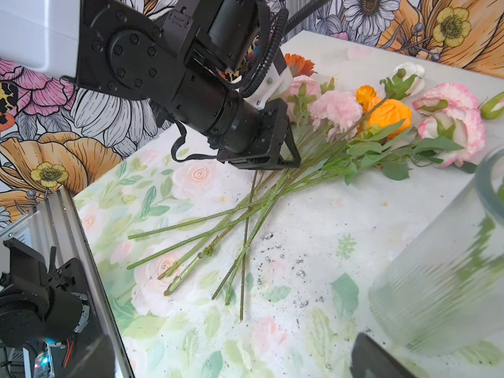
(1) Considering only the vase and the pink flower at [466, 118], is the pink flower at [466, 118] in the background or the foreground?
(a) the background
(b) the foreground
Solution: a
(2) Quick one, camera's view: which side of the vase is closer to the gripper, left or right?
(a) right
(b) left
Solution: b
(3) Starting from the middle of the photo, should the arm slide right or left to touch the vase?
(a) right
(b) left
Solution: a
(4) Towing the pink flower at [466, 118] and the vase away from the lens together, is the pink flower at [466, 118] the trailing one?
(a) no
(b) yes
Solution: a
